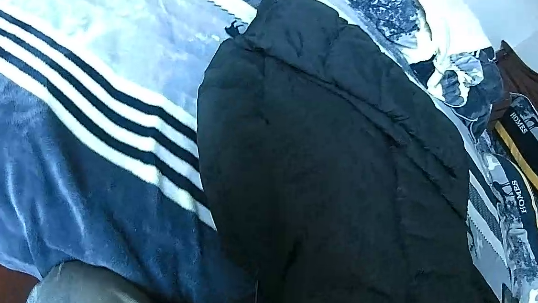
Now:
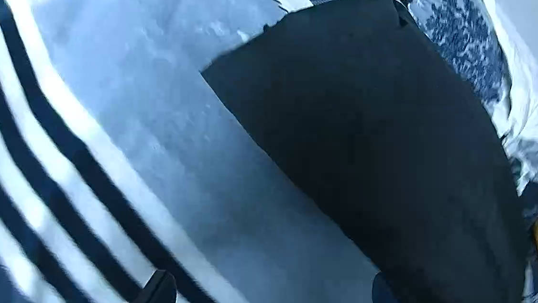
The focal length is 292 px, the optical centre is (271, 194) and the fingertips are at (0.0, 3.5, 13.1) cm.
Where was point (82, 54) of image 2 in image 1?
[134, 65]
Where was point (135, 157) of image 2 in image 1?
[188, 109]
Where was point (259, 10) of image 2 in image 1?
[218, 19]
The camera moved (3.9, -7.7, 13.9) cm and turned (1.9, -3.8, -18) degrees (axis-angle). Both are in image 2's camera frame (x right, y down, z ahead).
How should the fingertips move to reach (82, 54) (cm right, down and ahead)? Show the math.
Match in image 1: (134, 65)
Lens distortion: too large to triangulate
Depth ~ 13.7 cm
Right of the camera ~ -11.6 cm
Down from the camera ~ -8.7 cm
From the fingertips = (right, down, depth) - fingertips = (-11.6, -8.7, 13.7) - (0.0, 3.5, 13.1) = (-11.6, -12.2, 0.6) cm
Between the fingers? no
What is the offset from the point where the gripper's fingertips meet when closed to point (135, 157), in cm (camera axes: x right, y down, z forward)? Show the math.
Match in image 1: (188, 109)
Lens distortion: large, but it mostly cancels out here
Corrected for the turn = (188, 109) rotated by (-1.9, 3.8, 18) degrees = (237, 102)
Parallax in x = 237 - 135 = 102 px
Pixels from centre = 237 - 271 = -34 px
Depth = (focal length * move right - pixels from centre * move ahead) / parallax = (292 * 3.9 - (-34) * 13.9) / 102 = (1138.8 - (-472.6)) / 102 = 1611.4 / 102 = 15.8 cm
Right of the camera ~ -8.0 cm
Down from the camera ~ -2.2 cm
From the fingertips = (right, down, depth) - fingertips = (-8.0, -2.2, 15.8) - (0.0, 3.5, 13.1) = (-8.0, -5.7, 2.7) cm
Between the fingers? no
